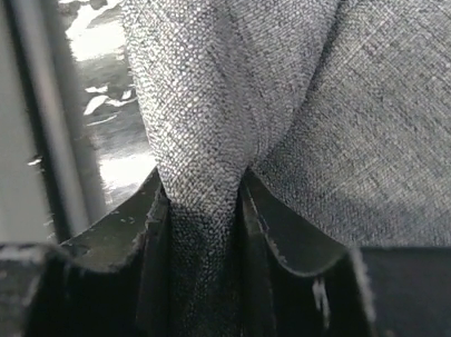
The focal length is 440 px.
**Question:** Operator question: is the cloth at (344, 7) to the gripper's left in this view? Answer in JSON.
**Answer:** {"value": false}

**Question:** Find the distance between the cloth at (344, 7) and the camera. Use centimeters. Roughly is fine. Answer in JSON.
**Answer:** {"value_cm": 12}

